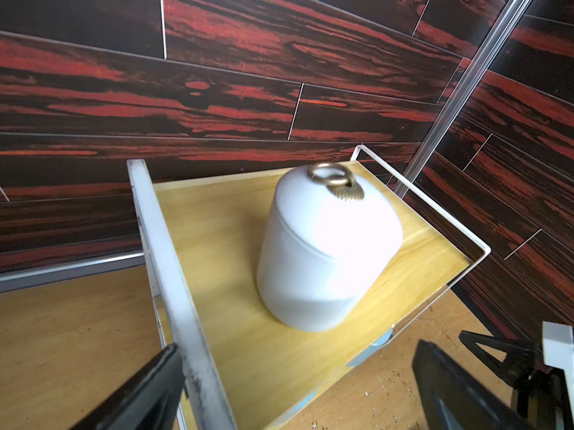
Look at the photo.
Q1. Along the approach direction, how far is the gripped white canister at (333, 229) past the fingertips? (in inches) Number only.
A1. 1.4

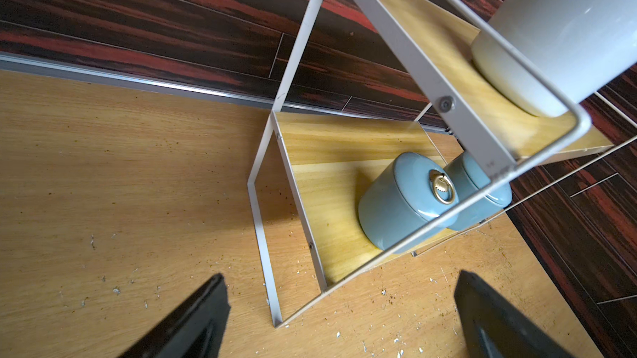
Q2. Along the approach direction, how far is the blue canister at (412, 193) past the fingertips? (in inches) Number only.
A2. 4.1

